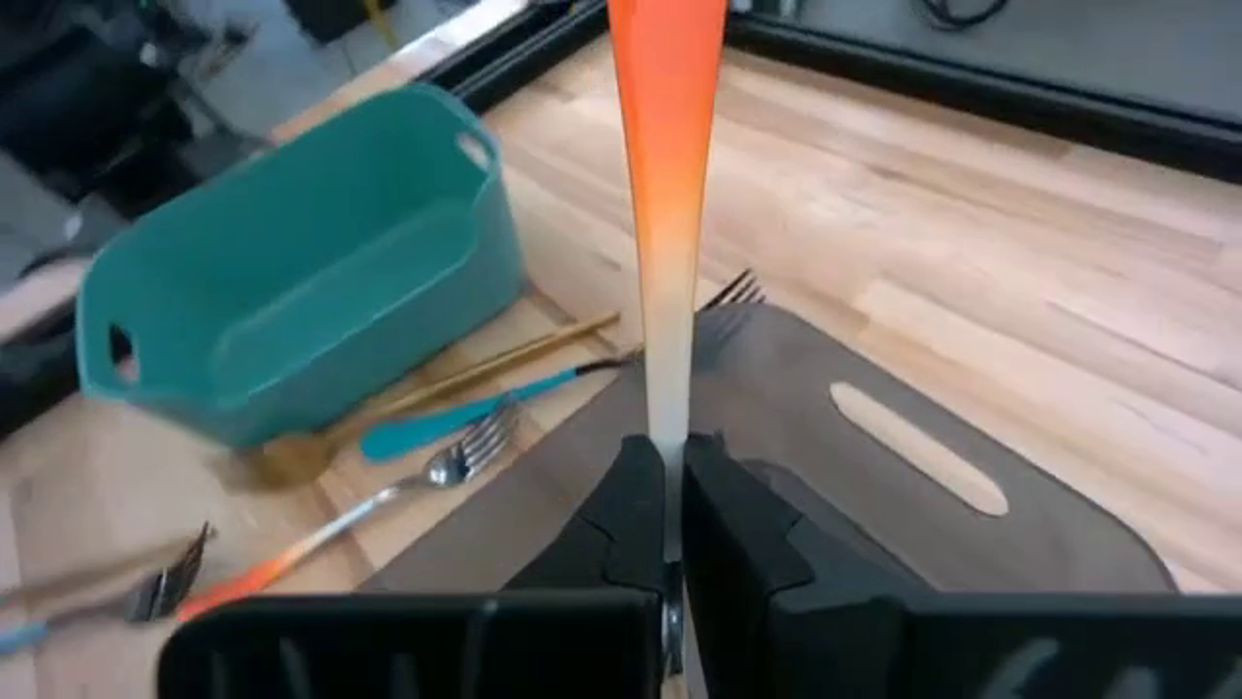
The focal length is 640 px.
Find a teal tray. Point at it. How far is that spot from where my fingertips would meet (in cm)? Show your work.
Where the fingertips would meet: at (677, 460), depth ~ 10.9 cm
Teal tray: at (299, 278), depth ~ 38.8 cm
Ahead = object depth - fingertip depth = 38.8 - 10.9 = 27.9 cm
Right of the fingertips ~ -20.6 cm
Down from the fingertips ~ -6.4 cm
Total distance = sqrt(ahead**2 + right**2 + down**2) = sqrt(27.9**2 + (-20.6)**2 + (-6.4)**2) = 35.3 cm
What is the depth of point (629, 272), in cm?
34.4
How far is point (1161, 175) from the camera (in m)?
0.301
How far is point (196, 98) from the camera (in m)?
0.381
